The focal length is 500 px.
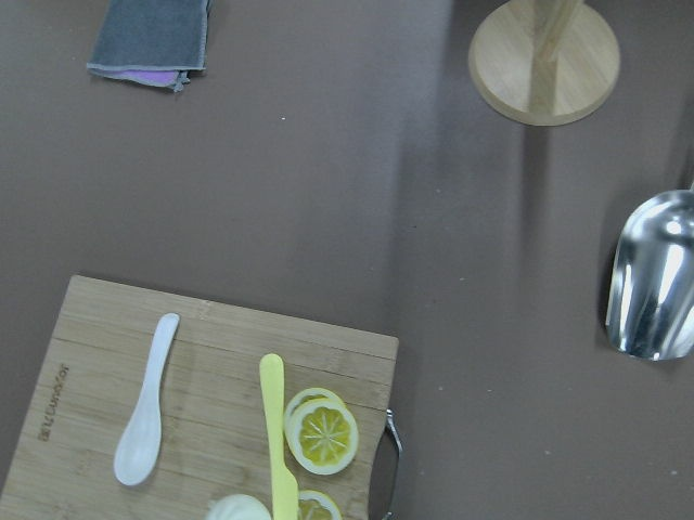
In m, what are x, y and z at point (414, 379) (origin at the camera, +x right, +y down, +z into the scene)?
(0.060, 0.111, 0.457)

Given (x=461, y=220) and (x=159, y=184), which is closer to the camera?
(x=461, y=220)

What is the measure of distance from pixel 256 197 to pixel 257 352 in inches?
6.30

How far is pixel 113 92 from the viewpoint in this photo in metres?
0.565

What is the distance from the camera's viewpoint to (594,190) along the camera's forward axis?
0.484 meters

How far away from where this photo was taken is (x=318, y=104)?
537mm

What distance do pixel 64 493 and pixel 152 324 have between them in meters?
0.165

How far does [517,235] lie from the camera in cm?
48.1

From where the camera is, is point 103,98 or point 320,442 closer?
point 320,442

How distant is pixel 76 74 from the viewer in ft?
1.888

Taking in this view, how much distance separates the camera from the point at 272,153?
1.731ft

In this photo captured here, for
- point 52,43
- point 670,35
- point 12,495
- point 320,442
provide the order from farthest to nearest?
1. point 52,43
2. point 670,35
3. point 12,495
4. point 320,442

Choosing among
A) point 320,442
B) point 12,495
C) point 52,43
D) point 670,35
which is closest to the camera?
point 320,442

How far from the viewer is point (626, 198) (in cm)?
47.9

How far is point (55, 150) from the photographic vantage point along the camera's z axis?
1.816ft

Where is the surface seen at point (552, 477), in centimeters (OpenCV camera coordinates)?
(17.4, 18.6, 42.6)

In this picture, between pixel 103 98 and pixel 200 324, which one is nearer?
pixel 200 324

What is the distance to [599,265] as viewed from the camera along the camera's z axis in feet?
1.529

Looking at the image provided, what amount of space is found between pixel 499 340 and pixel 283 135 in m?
0.300

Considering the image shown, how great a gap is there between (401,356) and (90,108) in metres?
0.438

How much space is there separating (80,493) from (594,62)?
0.637m

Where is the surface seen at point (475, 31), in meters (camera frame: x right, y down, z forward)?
(0.137, -0.244, 0.540)

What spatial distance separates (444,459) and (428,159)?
286 millimetres
